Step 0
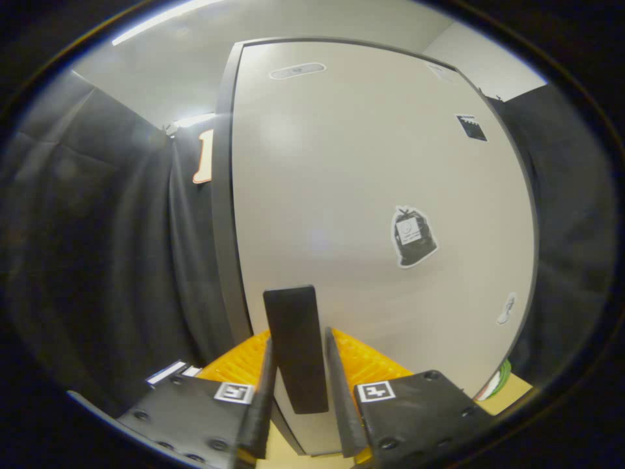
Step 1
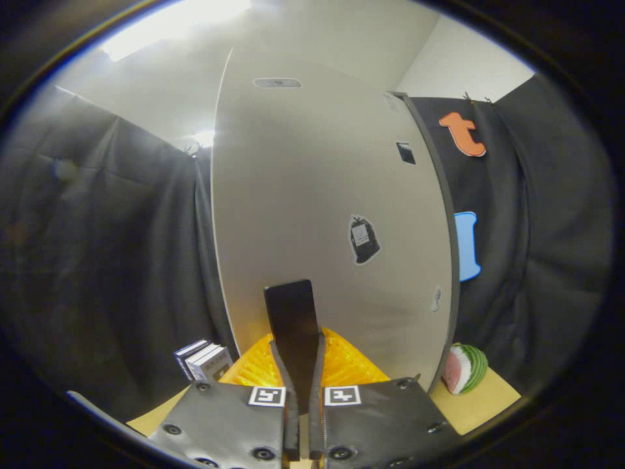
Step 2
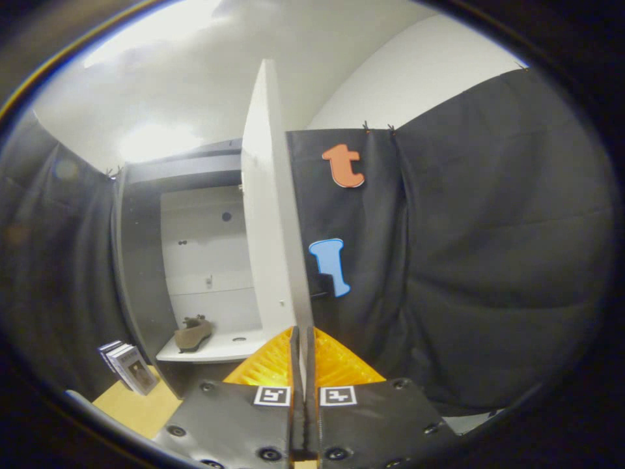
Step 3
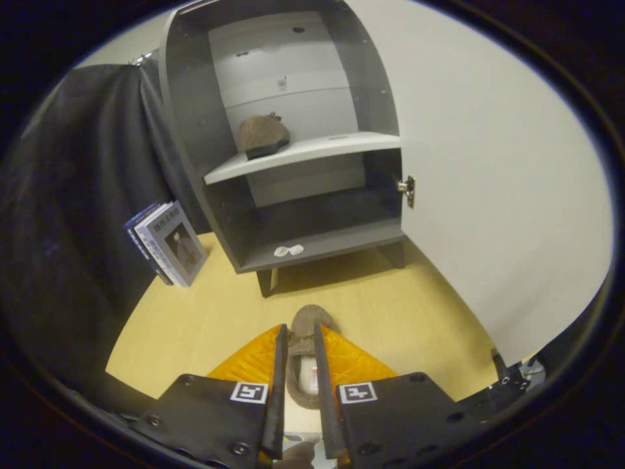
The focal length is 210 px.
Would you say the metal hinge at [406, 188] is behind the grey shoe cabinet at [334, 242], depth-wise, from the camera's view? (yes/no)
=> no
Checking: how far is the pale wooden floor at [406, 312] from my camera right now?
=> 15.2 in
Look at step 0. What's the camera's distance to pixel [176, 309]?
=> 27.5 in
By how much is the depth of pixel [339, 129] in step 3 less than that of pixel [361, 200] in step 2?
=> 21.9 in
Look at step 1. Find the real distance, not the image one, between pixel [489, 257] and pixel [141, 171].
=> 63.5 in
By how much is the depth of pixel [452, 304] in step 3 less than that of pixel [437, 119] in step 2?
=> 17.1 in
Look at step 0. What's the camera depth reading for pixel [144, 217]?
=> 26.0 in
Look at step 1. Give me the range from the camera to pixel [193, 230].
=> 40.7 in
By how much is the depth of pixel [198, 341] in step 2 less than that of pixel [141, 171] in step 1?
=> 9.3 in
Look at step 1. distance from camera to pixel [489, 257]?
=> 27.1 in
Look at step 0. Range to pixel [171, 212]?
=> 31.8 in
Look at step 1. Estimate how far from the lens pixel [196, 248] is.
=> 40.3 in
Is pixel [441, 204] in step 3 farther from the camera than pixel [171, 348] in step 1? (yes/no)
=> no
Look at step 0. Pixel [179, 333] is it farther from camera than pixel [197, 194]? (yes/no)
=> no
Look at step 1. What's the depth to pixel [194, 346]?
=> 20.4 in
